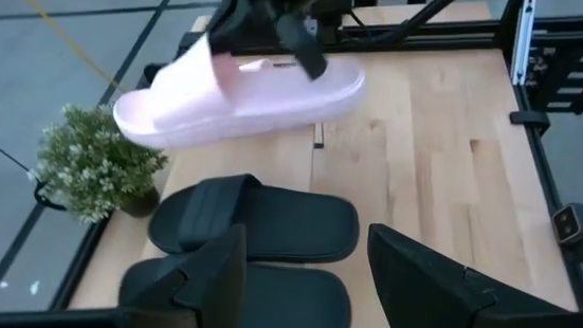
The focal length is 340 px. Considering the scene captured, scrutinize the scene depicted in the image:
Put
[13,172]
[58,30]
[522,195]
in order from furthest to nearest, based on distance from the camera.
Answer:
[58,30], [13,172], [522,195]

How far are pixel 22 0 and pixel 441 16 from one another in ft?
12.875

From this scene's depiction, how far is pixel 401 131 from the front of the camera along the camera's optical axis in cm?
64.8

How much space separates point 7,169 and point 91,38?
1.250 m

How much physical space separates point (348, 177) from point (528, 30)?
447 millimetres

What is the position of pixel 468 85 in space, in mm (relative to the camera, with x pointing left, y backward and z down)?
(-350, -698, -156)

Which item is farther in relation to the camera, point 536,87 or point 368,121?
point 536,87

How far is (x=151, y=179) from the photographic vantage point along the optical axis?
0.497m

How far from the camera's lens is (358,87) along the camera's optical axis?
0.325 m

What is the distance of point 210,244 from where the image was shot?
0.284 feet

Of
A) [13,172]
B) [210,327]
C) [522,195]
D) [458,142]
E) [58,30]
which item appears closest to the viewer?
[210,327]

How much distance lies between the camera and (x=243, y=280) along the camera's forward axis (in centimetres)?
9.7

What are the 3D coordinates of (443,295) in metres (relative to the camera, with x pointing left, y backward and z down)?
(-0.030, -0.067, 0.026)

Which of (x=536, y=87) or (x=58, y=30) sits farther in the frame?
(x=58, y=30)

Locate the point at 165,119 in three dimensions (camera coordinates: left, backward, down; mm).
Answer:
(116, -310, -41)

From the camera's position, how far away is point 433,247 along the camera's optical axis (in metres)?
0.515

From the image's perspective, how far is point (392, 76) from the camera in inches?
29.00

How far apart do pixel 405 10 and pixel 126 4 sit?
280.2cm

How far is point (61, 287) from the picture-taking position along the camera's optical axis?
520 millimetres

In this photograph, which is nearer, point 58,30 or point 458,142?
point 458,142

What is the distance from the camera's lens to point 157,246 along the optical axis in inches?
14.94

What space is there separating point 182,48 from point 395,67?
1.719 ft

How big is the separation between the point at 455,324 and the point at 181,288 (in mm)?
52
